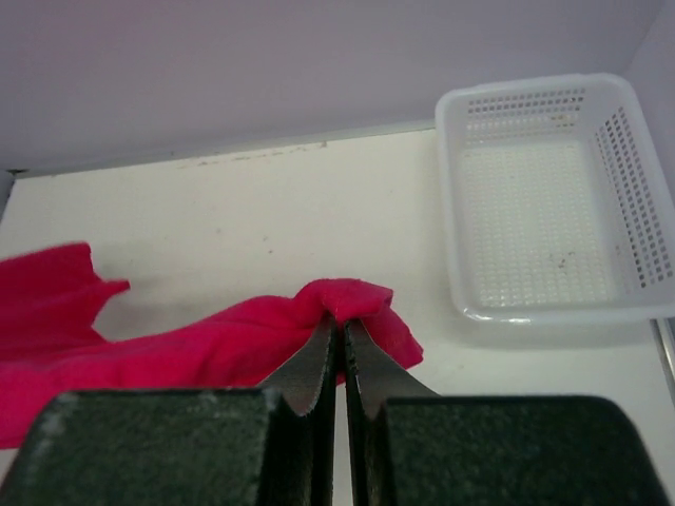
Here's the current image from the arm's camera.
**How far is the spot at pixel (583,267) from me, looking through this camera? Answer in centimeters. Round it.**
58 centimeters

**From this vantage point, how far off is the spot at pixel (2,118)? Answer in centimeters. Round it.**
73 centimeters

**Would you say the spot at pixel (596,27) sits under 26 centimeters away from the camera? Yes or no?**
No

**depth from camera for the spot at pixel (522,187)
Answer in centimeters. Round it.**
64 centimeters

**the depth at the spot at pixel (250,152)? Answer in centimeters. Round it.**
76 centimeters

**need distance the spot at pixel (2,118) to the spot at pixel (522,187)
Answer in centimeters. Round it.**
90 centimeters

